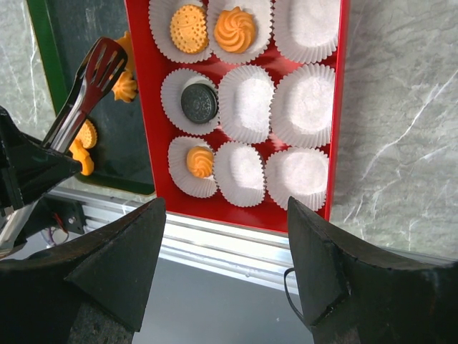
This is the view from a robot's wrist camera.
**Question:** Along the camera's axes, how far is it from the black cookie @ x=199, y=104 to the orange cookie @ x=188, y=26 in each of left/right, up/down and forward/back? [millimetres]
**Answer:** Left: 8 mm, up: 77 mm and back: 26 mm

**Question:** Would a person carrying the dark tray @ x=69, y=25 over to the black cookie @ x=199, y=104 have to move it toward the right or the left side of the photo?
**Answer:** Right

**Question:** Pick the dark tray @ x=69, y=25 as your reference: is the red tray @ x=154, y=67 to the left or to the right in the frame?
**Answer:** Right

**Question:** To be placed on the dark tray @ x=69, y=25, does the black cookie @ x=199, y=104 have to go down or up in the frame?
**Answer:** Up

